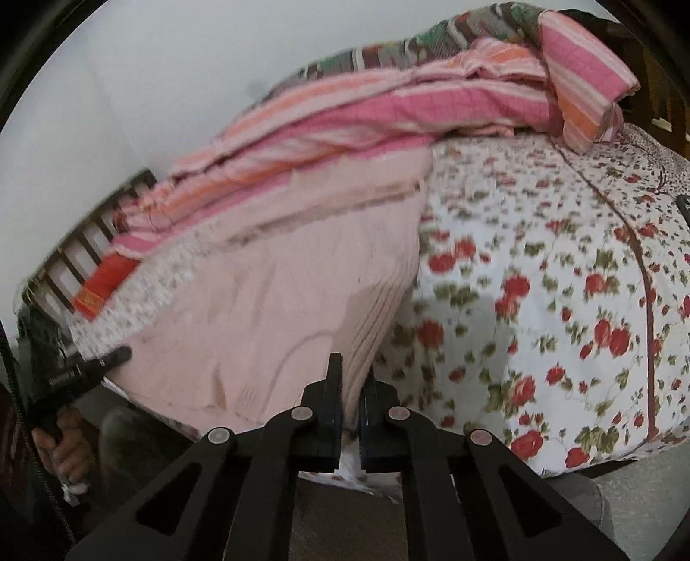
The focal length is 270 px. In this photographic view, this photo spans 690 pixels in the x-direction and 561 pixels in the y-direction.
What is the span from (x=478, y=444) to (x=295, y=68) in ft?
3.026

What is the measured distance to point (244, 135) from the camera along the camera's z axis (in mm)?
541

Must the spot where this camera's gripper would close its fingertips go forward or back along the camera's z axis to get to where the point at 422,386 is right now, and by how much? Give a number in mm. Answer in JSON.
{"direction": "forward", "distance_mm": 38}

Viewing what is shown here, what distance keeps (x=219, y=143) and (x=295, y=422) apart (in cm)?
82.9

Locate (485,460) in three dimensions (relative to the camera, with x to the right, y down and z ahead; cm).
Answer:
(3.7, 4.5, 5.5)

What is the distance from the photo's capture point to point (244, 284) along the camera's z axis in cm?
29.6

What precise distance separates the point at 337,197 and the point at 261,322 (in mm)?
201

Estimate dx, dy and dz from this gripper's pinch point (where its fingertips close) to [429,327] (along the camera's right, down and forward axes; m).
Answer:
(0.054, -0.014, 0.050)

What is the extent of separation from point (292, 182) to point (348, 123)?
0.173m

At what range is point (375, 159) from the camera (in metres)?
0.476

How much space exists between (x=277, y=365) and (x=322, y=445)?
0.125 metres

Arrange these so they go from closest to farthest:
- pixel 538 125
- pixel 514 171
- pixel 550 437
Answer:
pixel 550 437 < pixel 514 171 < pixel 538 125

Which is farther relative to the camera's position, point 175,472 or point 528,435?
point 528,435

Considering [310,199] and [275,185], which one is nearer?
[310,199]

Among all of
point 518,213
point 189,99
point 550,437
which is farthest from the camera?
point 189,99

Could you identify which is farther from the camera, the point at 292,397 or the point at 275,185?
the point at 275,185

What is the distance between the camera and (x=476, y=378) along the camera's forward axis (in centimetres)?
15.5

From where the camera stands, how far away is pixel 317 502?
48.6 cm

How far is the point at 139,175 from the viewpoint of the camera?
39.28 inches

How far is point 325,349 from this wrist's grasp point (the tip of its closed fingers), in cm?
5.2

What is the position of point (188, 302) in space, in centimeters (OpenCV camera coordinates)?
(-23.4, 1.1, 33.3)

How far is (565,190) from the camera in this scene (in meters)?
0.209

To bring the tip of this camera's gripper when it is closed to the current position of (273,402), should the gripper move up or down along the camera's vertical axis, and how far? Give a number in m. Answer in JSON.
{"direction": "down", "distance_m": 0.035}

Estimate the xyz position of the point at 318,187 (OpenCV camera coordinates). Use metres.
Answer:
(-0.052, -0.174, 0.408)

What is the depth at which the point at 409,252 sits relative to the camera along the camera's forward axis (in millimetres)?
223

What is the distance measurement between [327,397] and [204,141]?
4.019ft

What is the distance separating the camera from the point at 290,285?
0.836ft
